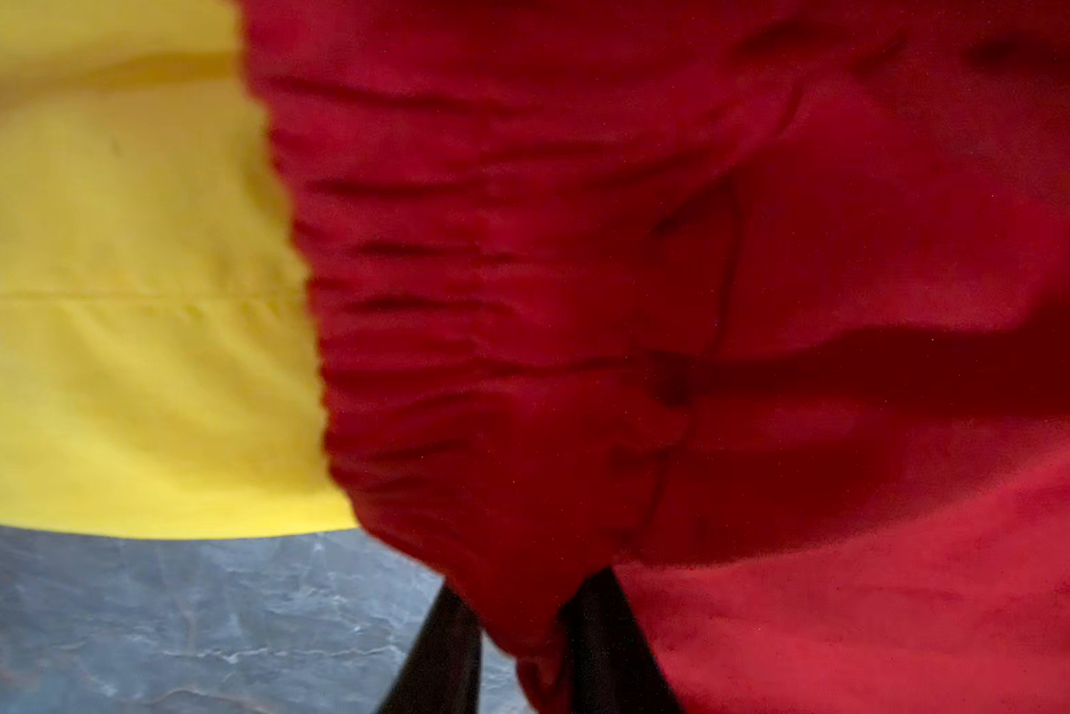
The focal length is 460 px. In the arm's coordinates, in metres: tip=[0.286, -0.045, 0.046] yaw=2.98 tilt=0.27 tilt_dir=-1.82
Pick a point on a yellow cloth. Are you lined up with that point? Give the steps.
Yellow cloth: at (95, 362)
Spot straight below the gripper: (525, 565)
Error right in the image ≈ -0.081 m
Error up in the image ≈ 0.041 m
Image right, in the arm's axes = (cos(yaw), sin(yaw)) = (cos(2.98), sin(2.98)) = (-0.987, 0.161)
Image up, in the arm's axes = (-sin(yaw), cos(yaw)) = (-0.161, -0.987)
Move = error right × image right + error up × image up = -0.081 × (-0.987, 0.161) + 0.041 × (-0.161, -0.987) = (0.073, -0.054) m
Target = tip + move = (0.286, -0.045) + (0.073, -0.054) = (0.359, -0.099) m
Distance to move = √(0.073² + (-0.054)²) = 0.091 m
Lined up (within 0.02 m)? 0.091 ≥ 0.02, so no
